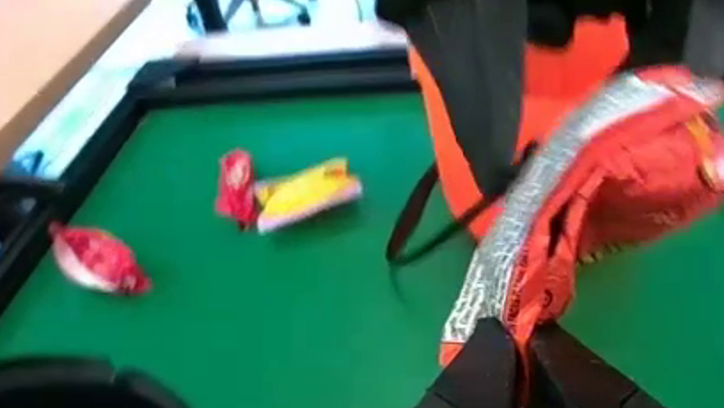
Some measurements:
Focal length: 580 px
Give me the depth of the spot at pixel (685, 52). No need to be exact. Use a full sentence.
The spot at pixel (685, 52) has a depth from the camera of 13 centimeters.
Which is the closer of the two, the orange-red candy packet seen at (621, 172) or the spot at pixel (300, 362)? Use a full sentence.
Between the orange-red candy packet seen at (621, 172) and the spot at pixel (300, 362), the one more in the foreground is the orange-red candy packet seen at (621, 172).
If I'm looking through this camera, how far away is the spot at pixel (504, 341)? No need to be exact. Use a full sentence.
Along the camera's viewing axis, the spot at pixel (504, 341) is 9 centimeters out.
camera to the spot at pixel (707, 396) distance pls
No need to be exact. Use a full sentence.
The estimated depth of the spot at pixel (707, 396) from the camera is 28 centimeters.
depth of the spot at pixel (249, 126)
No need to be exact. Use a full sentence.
The spot at pixel (249, 126) lies at roughly 57 centimeters from the camera.
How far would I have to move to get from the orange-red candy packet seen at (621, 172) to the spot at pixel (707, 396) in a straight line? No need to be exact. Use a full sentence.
The estimated distance from the spot at pixel (707, 396) to the orange-red candy packet seen at (621, 172) is 25 centimeters.
